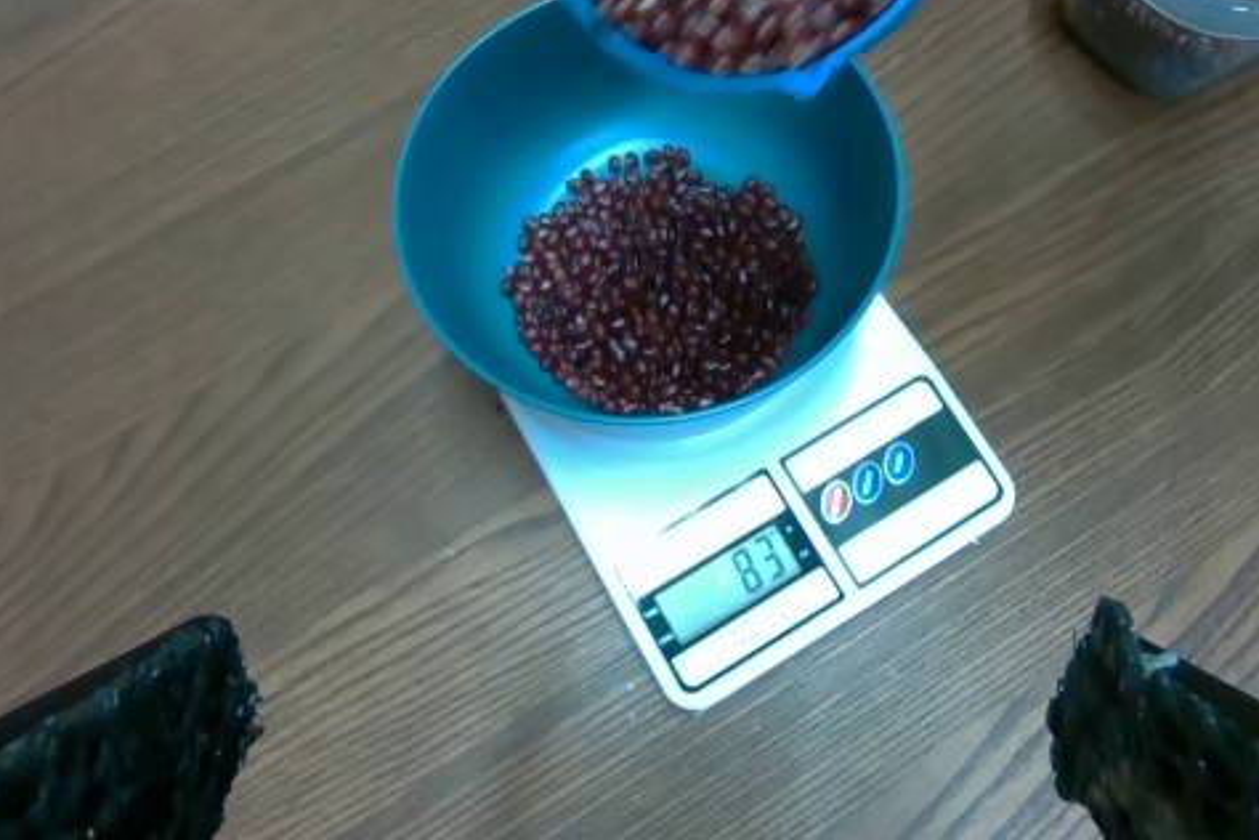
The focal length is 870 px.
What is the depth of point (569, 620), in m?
0.332
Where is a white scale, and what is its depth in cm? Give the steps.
Location: (763, 517)
Edge pixels: (593, 562), (936, 371)
Span in the image = √((936 − 593)² + (562 − 371)²) = 393 px
Real span ≈ 15.1 cm
Depth = focal length × real span / span in the image = 870 × 15.1 / 393 = 33.4 cm
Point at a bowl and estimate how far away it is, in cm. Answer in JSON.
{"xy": [540, 107], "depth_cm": 32.8}
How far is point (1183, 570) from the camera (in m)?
0.327
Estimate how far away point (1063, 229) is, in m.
0.379
